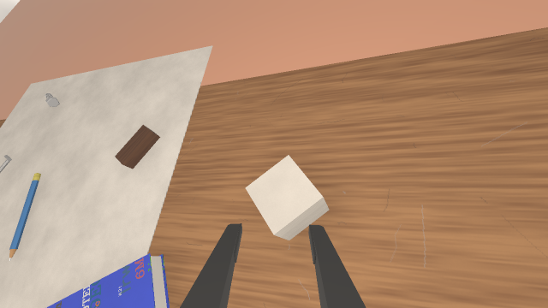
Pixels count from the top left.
Measured from the fingertips, the block near 287,199 is 1.2 in away.
The pencil near 24,215 is positioned to the gripper's left.
The approach depth from the fingertips to the pencil near 24,215 is about 5.1 in.
